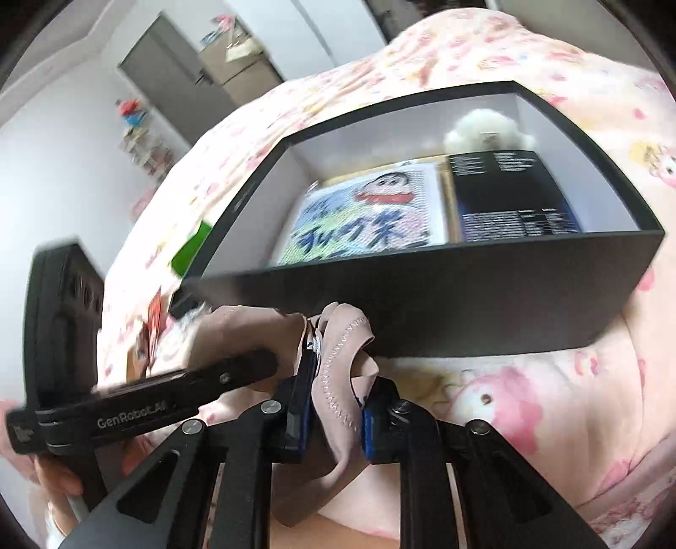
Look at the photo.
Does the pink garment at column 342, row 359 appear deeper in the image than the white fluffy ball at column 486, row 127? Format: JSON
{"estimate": false}
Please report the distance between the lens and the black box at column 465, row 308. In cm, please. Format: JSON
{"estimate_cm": 10.6}
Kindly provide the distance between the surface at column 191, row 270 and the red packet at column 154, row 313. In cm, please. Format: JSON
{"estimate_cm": 26.9}
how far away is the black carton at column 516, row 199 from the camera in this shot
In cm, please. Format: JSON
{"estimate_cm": 14.6}
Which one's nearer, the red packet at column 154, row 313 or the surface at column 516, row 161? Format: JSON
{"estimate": "surface at column 516, row 161"}
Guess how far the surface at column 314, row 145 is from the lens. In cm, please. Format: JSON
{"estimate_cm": 27.3}
